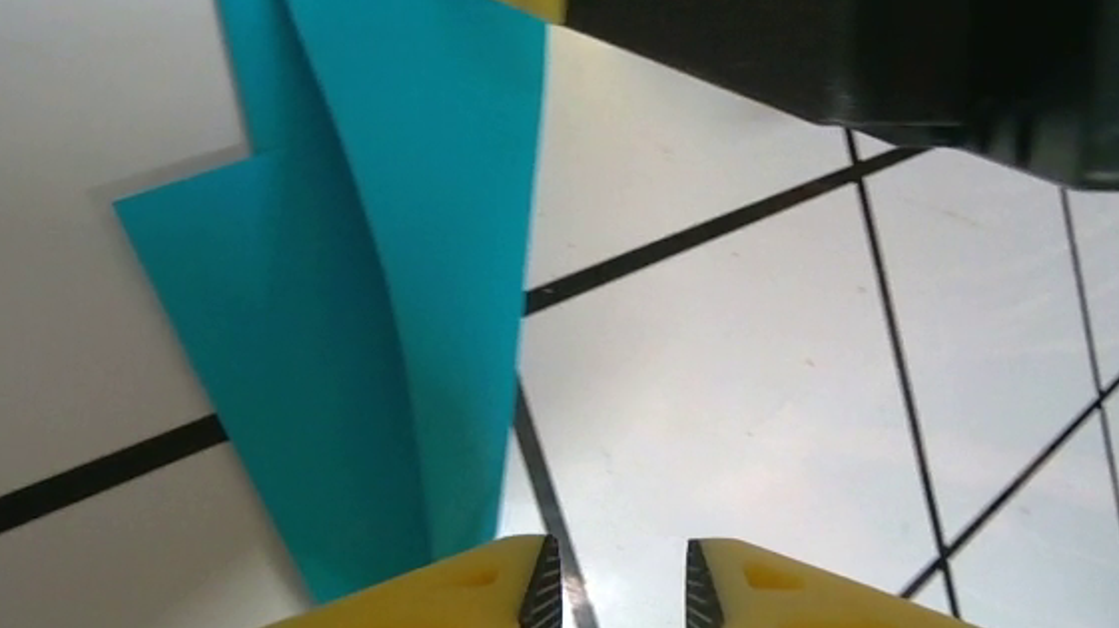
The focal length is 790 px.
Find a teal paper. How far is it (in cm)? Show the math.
Location: (334, 272)
Edges: (184, 183), (528, 215)
Size in the image = √((528 - 184)² + (215 - 183)²) = 345 px
True size ≈ 4.9 cm
Depth = focal length · true size / size in the image = 790 · 4.9 / 345 = 11.2 cm
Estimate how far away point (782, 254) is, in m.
0.17
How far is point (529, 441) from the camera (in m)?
0.13
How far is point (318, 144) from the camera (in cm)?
10.8
